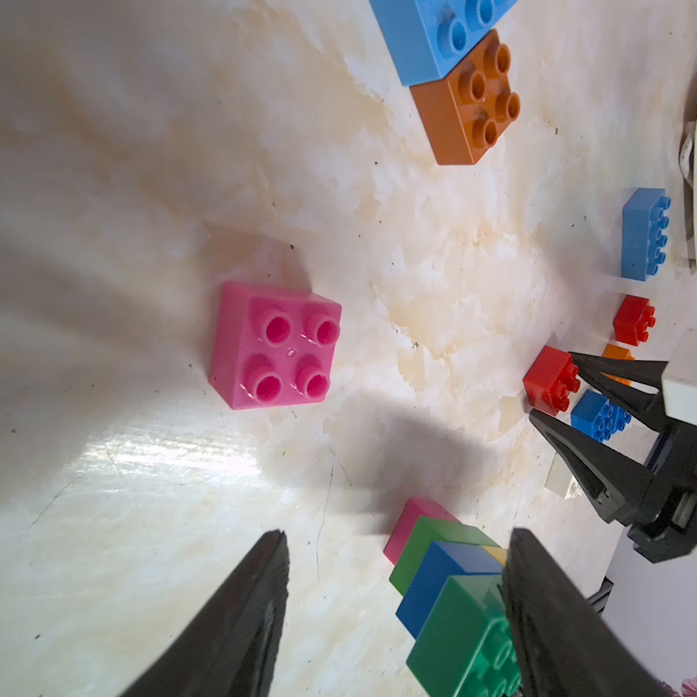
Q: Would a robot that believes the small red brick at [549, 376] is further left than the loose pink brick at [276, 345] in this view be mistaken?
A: yes
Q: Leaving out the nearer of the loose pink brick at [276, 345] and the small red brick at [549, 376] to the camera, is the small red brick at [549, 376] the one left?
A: yes
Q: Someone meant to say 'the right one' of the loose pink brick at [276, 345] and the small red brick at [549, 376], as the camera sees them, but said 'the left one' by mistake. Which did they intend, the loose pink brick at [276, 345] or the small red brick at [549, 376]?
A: the small red brick
